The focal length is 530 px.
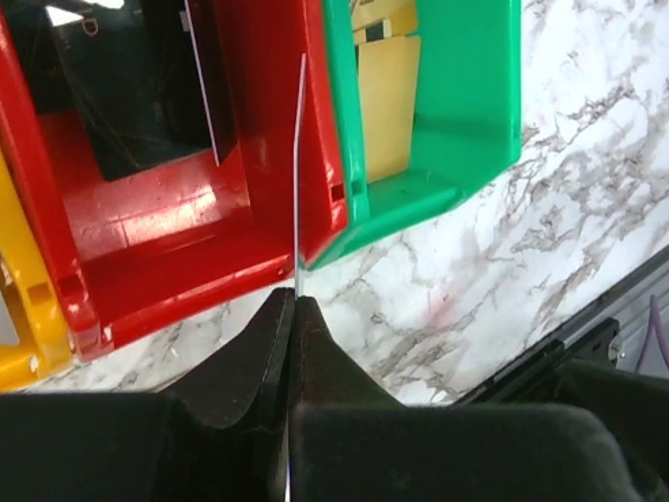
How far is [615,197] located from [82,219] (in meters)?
0.493

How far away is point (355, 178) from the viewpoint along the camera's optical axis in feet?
0.758

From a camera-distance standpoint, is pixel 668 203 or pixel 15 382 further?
pixel 668 203

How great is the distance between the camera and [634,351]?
0.659 meters

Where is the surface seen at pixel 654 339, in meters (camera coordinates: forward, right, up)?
(0.680, 0.401, -0.111)

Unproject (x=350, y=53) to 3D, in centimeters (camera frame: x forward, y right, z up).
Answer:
(21.3, 0.6, 7.9)

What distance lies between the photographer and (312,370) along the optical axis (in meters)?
0.090

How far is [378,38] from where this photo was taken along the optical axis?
0.949 ft

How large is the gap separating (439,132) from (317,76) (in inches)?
5.42

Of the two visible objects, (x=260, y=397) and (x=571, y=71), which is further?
(x=571, y=71)

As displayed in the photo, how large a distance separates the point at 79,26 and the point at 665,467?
36.3 cm

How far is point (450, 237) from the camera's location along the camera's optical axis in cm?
40.5

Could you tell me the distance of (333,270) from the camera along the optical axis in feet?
1.134

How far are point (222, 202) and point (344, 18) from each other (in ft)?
0.388

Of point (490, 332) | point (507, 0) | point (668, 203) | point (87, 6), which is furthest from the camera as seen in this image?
point (668, 203)

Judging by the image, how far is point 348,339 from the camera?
37.1 centimetres

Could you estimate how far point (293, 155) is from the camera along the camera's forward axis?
0.231 m

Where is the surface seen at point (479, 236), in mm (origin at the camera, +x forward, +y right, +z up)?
(425, 114, 12)

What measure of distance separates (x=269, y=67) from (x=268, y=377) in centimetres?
17.2

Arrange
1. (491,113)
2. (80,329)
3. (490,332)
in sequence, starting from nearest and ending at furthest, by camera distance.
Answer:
(80,329), (491,113), (490,332)

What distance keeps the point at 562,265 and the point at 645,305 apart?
206mm

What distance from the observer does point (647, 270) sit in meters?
0.626

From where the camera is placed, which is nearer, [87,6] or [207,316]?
[87,6]
